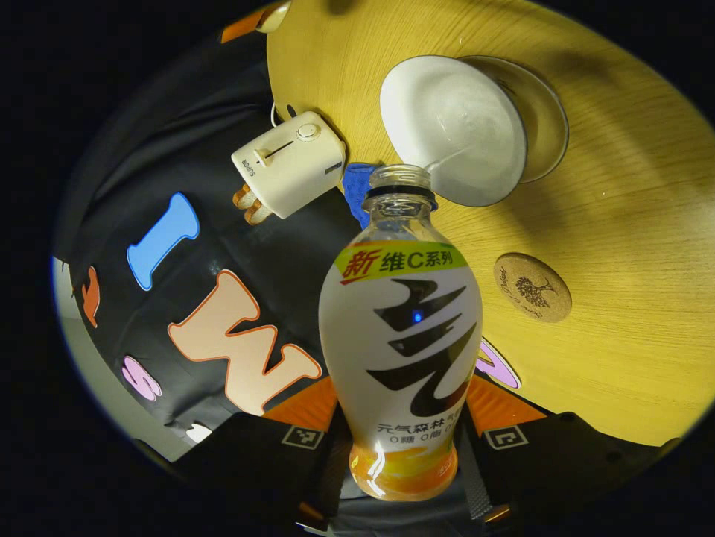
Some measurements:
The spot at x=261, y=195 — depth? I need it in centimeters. 38 centimeters
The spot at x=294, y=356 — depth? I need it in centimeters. 60 centimeters
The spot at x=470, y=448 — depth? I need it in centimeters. 6 centimeters
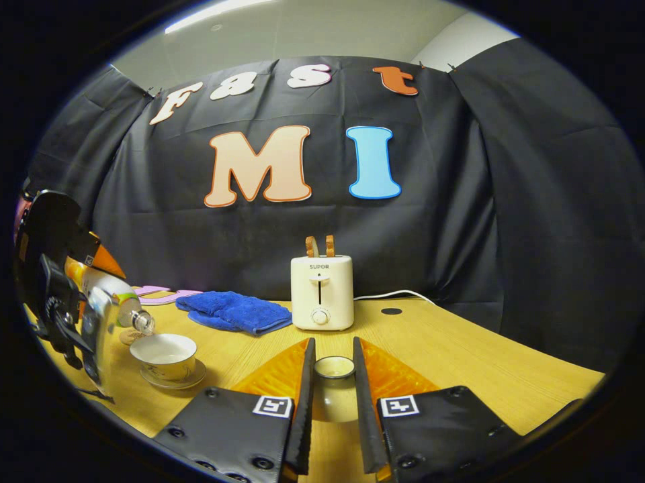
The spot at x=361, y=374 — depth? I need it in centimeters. 9 centimeters
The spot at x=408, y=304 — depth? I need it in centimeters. 60 centimeters
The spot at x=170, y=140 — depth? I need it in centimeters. 73 centimeters
